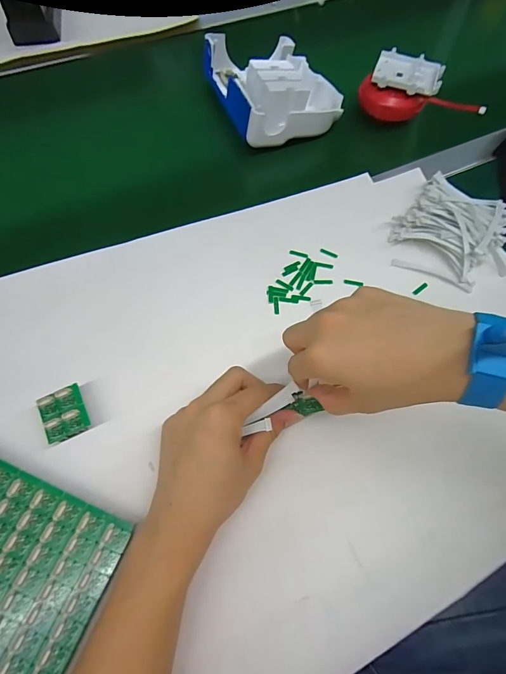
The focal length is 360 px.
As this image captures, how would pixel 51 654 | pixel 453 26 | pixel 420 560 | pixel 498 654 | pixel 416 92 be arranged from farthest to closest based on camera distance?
pixel 453 26, pixel 416 92, pixel 498 654, pixel 420 560, pixel 51 654

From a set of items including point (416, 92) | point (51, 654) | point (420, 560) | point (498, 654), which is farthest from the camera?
point (416, 92)

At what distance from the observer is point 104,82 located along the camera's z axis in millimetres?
595

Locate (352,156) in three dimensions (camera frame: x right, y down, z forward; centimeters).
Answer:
(15.4, -28.0, 55.6)

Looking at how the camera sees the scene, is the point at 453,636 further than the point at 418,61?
No

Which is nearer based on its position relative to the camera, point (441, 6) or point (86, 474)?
point (86, 474)

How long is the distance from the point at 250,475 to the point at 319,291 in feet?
0.674

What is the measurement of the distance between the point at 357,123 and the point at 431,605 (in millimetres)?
592

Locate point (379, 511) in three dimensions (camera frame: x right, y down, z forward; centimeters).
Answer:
(11.0, 15.2, 31.2)

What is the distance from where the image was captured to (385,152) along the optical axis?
0.571 m

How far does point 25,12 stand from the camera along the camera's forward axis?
54.0 cm

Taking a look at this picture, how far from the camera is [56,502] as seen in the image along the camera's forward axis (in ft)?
0.934

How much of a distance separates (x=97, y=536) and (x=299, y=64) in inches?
24.60

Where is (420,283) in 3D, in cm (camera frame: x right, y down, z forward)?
(18.7, -6.0, 40.3)

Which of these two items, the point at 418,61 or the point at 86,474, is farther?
the point at 418,61

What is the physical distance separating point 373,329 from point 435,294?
0.210 m

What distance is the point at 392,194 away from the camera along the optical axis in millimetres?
453

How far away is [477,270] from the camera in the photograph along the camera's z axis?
410mm

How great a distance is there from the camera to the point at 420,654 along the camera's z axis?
40.0 cm

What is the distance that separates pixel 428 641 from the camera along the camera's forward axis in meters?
0.405

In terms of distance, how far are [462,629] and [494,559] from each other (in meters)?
0.171

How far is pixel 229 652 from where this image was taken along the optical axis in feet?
0.889

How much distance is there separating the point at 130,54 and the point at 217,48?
188 mm
